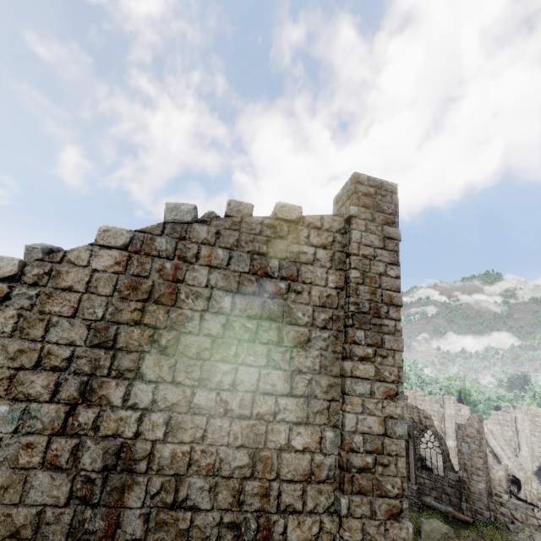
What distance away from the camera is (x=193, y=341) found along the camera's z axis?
5.34 metres

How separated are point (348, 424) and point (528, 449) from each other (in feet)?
124

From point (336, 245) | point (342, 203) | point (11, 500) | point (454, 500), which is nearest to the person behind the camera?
point (11, 500)

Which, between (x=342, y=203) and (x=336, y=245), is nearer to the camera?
(x=336, y=245)

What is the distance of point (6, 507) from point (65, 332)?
2.61 metres

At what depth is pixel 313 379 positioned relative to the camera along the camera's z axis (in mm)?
5621

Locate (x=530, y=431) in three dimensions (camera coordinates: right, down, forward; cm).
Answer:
(2766, 1713, 2878)

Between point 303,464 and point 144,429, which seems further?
point 303,464

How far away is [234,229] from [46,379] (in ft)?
14.4

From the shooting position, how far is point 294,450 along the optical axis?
5168mm

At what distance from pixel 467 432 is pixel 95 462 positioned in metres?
21.9

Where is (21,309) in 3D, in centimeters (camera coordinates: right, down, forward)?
(-445, 70, 483)

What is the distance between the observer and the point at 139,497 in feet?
14.6

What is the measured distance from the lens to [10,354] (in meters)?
4.62

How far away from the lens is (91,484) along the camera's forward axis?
14.4 feet

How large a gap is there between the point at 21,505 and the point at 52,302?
124 inches

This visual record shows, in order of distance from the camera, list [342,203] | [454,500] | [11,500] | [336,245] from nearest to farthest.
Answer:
1. [11,500]
2. [336,245]
3. [342,203]
4. [454,500]

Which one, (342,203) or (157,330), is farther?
(342,203)

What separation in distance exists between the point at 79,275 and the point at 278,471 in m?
5.28

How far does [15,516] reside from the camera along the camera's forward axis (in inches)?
161

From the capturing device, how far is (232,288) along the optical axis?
579 centimetres

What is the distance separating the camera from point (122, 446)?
15.1ft

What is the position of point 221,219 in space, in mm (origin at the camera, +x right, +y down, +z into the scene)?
(-1128, -1167, 6172)
